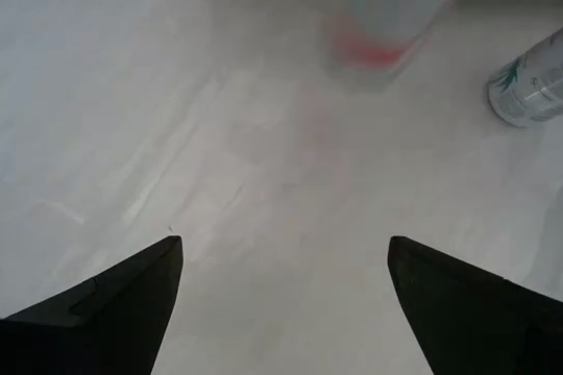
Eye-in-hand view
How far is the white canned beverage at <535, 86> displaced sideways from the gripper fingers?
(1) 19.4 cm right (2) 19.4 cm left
1

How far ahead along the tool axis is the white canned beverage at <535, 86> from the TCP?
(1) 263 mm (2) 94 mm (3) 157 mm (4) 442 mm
3

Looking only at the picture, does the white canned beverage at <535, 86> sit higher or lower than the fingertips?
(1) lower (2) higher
2

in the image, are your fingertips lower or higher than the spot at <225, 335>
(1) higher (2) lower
1

